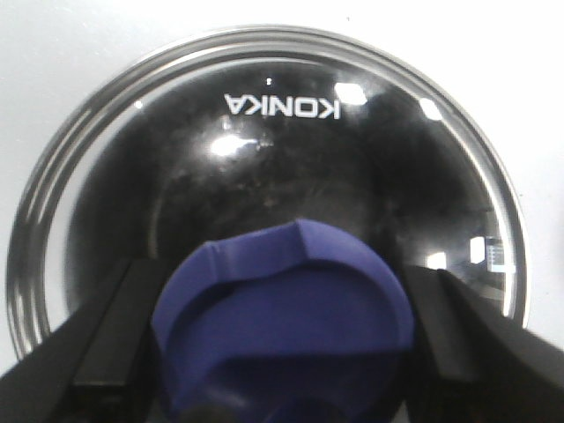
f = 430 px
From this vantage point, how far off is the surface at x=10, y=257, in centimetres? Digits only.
14.8

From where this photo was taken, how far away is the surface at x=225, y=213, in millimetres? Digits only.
163

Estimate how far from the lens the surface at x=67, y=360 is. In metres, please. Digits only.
0.073

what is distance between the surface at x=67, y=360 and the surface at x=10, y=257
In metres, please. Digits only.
0.093

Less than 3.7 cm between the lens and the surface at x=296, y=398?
Nope.

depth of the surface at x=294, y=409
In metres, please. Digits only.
0.083

